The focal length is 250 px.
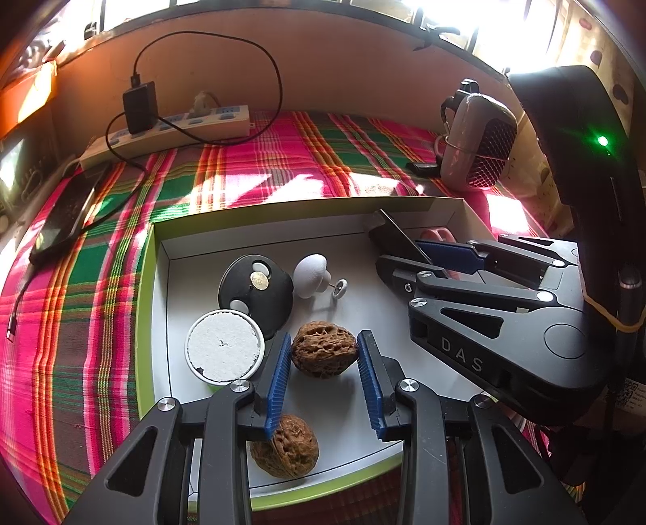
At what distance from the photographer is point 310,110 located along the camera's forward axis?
0.382 meters

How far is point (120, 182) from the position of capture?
200 millimetres

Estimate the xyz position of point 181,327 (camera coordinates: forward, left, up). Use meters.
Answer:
(0.119, 0.079, -0.035)

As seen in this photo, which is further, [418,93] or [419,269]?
[418,93]

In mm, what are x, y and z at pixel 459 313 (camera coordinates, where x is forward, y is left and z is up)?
(84, -53, -19)

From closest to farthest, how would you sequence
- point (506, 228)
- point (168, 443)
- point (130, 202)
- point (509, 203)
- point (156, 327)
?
point (168, 443)
point (156, 327)
point (130, 202)
point (506, 228)
point (509, 203)

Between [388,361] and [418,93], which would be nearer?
[388,361]

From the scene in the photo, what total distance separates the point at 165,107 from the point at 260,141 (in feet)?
0.711

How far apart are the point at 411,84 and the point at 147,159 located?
460mm

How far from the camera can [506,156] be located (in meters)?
0.244

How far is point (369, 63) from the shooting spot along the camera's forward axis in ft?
1.073

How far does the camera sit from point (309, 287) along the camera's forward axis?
0.433ft

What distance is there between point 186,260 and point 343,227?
0.111 meters

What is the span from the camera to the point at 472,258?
133 millimetres

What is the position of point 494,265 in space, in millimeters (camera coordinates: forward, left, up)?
(130, -107, -1)

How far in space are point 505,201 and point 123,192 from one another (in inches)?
20.07

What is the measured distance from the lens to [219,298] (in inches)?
4.37

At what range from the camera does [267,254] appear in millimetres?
161

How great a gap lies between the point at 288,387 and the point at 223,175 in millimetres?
194

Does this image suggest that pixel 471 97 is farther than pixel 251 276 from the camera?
Yes

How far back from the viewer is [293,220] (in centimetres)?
15.7

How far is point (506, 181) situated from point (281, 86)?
63.6 cm

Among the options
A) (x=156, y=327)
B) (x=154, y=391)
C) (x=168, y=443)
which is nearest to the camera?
(x=168, y=443)
